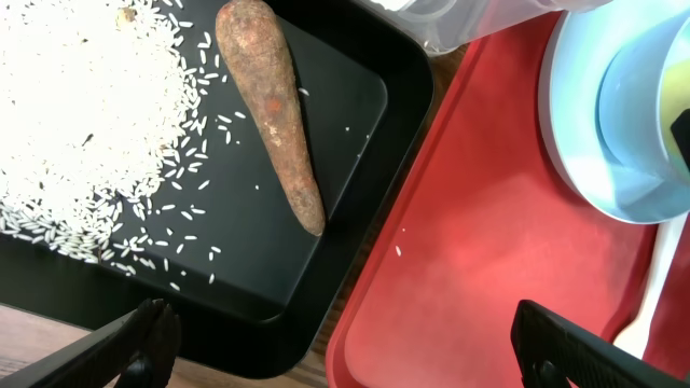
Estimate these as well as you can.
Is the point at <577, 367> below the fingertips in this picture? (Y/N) Y
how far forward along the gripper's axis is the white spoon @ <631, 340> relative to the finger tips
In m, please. 0.125 meters
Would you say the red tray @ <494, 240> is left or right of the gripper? right
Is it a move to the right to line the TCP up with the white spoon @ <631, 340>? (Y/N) Y
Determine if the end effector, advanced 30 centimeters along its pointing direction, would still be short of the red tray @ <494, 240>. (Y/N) N
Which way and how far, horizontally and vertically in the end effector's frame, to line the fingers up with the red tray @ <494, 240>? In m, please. 0.104 meters right and 0.063 meters down
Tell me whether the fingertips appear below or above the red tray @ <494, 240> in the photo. below
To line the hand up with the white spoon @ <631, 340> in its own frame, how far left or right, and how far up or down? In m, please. 0.226 meters right and 0.151 meters down
